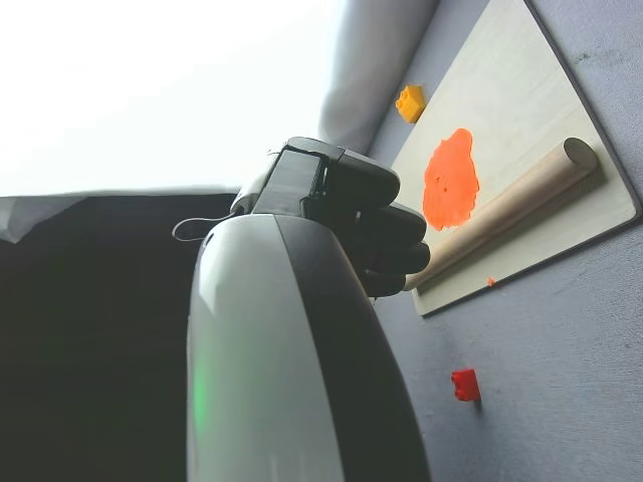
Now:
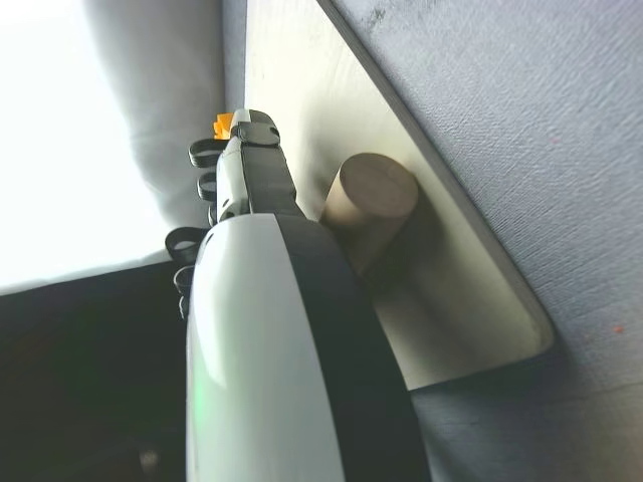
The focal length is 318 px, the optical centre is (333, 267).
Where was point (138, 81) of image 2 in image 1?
[354, 51]
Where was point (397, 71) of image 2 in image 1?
[588, 86]
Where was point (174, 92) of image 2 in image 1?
[373, 63]
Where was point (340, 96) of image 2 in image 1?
[545, 92]
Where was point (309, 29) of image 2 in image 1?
[533, 51]
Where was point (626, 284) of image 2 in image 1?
out of view
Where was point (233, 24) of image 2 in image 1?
[444, 25]
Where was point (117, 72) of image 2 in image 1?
[345, 42]
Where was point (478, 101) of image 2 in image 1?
[631, 108]
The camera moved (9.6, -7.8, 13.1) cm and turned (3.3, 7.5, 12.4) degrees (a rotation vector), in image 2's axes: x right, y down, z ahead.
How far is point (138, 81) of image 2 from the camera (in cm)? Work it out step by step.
Match in image 1: (354, 51)
Lens distortion: too large to triangulate
Depth ≈ 28.3 cm
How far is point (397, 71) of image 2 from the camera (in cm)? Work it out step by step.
Match in image 1: (588, 86)
Lens distortion: too large to triangulate
Depth ≈ 10.5 cm
